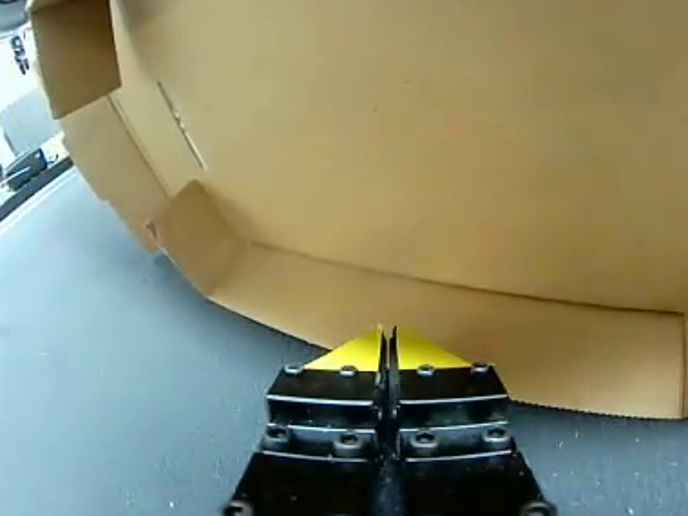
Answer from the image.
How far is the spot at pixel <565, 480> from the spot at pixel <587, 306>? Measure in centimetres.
It's about 5.8 centimetres.
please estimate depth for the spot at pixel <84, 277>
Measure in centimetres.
About 22.2 centimetres from the camera.
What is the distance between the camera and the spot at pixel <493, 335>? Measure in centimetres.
It's 11.1 centimetres away.
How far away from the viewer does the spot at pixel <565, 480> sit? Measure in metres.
0.069 metres or so.
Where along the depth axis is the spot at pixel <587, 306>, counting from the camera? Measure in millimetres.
Roughly 103 millimetres from the viewpoint.
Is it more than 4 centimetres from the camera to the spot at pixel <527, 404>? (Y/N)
Y
